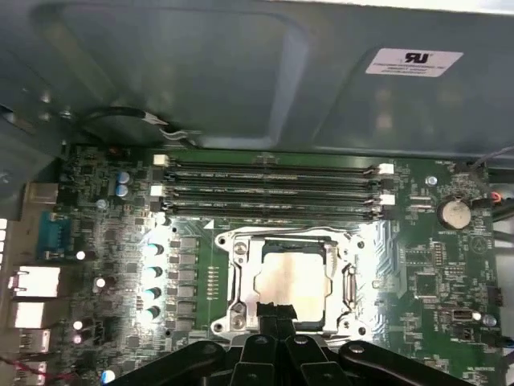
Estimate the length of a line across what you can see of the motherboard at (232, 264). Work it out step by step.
True span ≈ 30.3 cm
Opposite edges: (36, 264), (495, 265)
Apparent span = √((495 − 36)² + (265 − 264)²) = 459 px
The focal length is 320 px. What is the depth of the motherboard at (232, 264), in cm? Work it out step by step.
Distance = focal length × true span / apparent span = 320 × 30.3 / 459 = 21.1 cm
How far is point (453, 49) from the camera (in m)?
0.111
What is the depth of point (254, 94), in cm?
15.5
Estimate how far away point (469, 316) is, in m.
0.202
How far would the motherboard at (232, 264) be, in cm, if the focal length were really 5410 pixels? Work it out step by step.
Distance = focal length × true span / apparent span = 5410 × 30.3 / 459 = 357.1 cm
